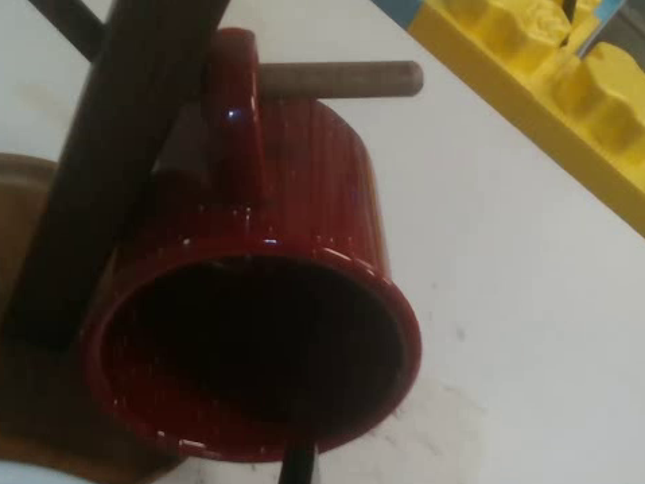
(1) What is the depth value of the brown wooden mug tree seen at x=105, y=146?
Solution: 21.9 cm
(2) Estimate the distance between the camera and the red mug seen at x=310, y=174.
Solution: 23.3 cm
(3) What's the red mug seen at x=310, y=174's width?
Solution: 8.9 cm
